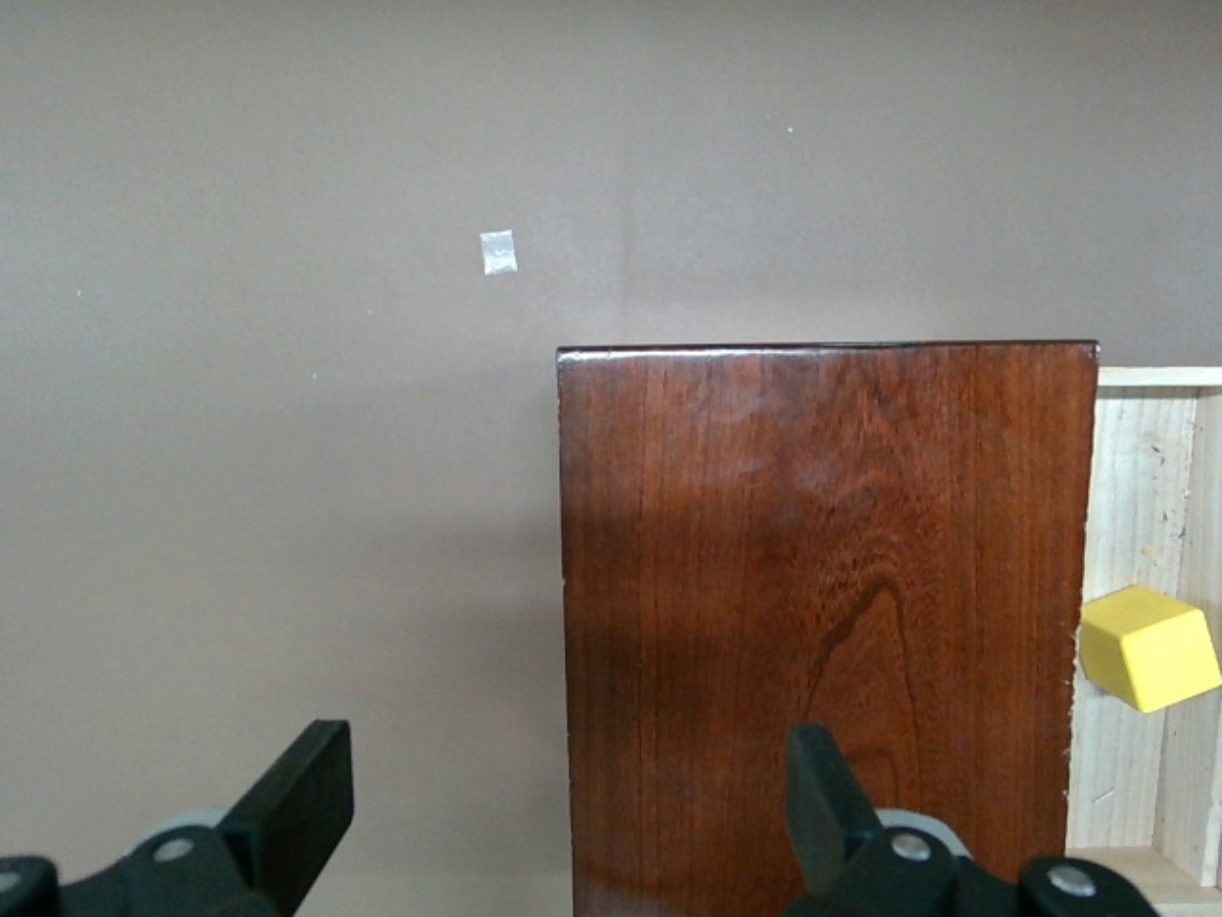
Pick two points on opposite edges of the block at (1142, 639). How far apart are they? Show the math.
True size ≈ 6.9 cm
Opposite edges: (1126, 589), (1165, 707)
Apparent size = √((1165 − 1126)² + (707 − 589)²) = 124 px
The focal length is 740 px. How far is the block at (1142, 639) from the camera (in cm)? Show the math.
Depth = focal length × true size ÷ apparent size = 740 × 6.9 ÷ 124 = 41.2 cm
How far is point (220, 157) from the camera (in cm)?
53.7
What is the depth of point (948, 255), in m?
0.55
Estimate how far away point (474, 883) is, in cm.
61.3
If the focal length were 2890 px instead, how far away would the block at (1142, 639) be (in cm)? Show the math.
Depth = focal length × true size ÷ apparent size = 2890 × 6.9 ÷ 124 = 160.8 cm
